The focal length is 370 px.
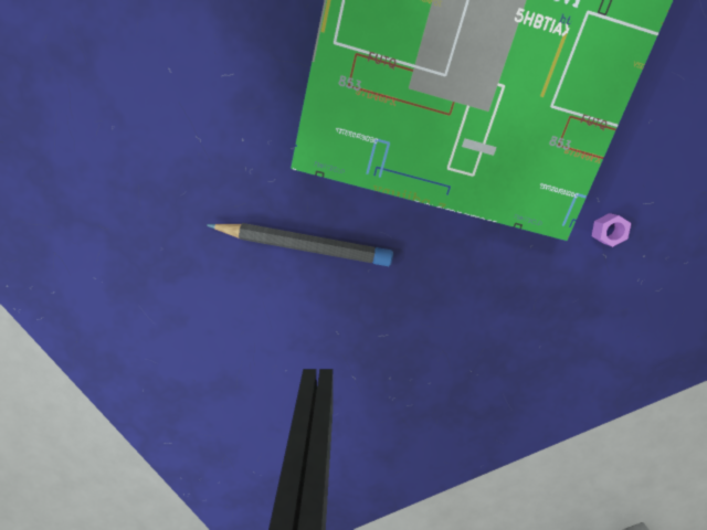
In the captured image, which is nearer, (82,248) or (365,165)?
(365,165)

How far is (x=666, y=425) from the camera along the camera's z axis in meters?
1.097

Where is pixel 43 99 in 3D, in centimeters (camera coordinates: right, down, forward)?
(-16.8, -9.0, 19.8)

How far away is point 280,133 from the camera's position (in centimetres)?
20.4

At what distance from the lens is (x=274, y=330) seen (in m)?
0.240

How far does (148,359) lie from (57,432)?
1.200m

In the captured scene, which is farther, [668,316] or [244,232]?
[668,316]

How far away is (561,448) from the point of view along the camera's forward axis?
1119mm

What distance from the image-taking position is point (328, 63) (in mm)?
171

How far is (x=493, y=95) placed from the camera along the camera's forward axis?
17.6 cm

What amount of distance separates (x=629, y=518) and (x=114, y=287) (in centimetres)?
166.2

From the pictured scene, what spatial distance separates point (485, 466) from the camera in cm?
27.6

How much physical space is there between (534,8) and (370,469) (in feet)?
0.987

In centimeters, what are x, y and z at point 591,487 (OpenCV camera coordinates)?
(76.1, 71.1, 116.6)

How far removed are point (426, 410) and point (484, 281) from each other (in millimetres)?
102

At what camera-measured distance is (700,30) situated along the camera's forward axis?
19.1 centimetres

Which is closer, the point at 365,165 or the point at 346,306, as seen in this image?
the point at 365,165
